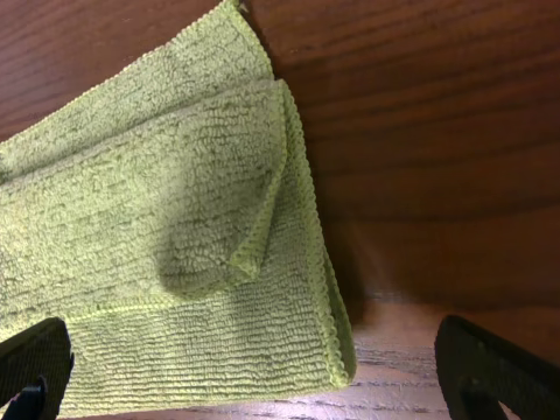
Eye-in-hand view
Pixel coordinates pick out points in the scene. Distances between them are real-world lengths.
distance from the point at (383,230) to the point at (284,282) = 3 cm
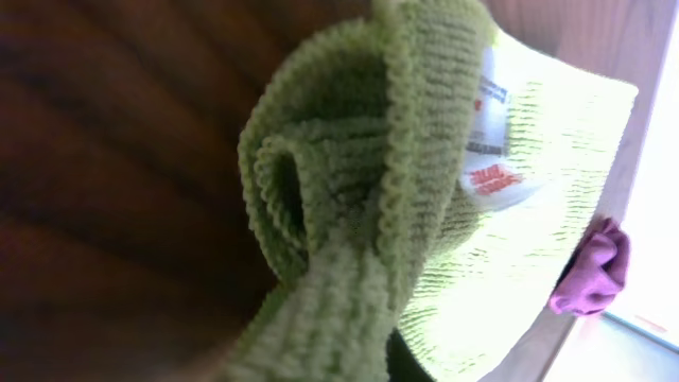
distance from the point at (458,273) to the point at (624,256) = 49 cm
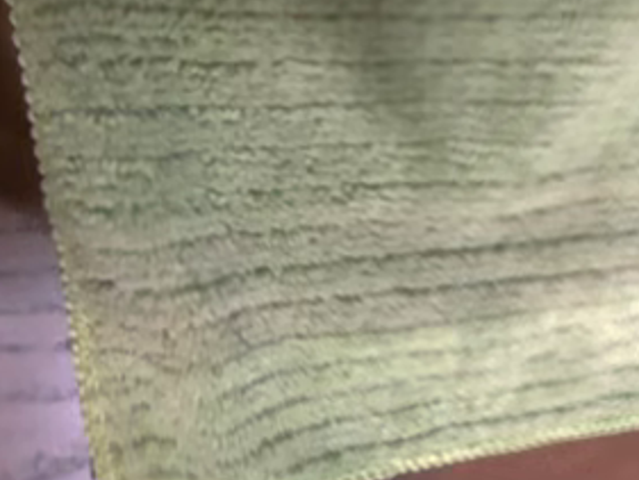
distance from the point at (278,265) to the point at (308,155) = 2 cm
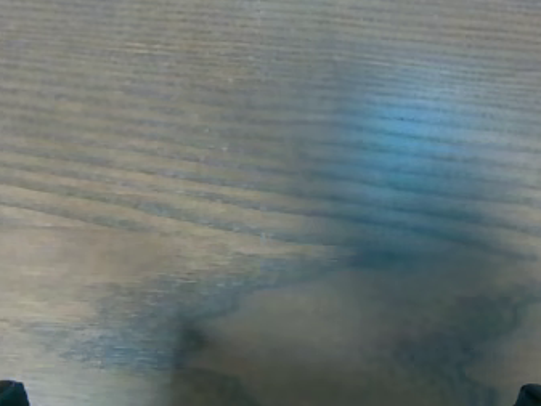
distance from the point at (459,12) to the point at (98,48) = 15 cm
